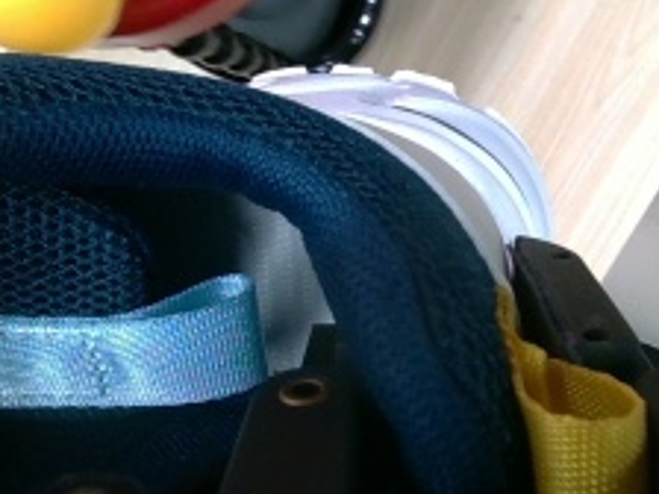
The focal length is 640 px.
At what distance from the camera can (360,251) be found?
0.08 meters

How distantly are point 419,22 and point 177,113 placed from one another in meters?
0.40

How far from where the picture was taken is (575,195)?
45.1 centimetres

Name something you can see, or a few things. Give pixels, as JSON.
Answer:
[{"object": "navy mesh collar", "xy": [157, 133]}]

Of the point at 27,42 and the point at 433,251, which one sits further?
the point at 27,42

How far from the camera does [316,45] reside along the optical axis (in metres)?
0.36

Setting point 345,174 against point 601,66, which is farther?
point 601,66

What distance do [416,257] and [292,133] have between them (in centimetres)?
2.2

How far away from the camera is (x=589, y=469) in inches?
2.46

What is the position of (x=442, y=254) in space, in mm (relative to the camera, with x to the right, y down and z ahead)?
(14, 1, 79)

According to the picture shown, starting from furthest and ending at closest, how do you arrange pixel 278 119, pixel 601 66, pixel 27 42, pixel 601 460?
1. pixel 601 66
2. pixel 27 42
3. pixel 278 119
4. pixel 601 460

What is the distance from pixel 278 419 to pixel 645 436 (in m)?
0.04

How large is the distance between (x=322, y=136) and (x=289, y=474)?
4.2 centimetres

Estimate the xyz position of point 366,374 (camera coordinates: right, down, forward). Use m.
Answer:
(0.004, 0.015, 0.076)

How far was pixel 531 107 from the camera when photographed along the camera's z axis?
1.455ft

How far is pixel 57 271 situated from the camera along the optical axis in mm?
92

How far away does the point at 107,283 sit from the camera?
0.09 metres

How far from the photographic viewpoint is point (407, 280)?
7.5cm
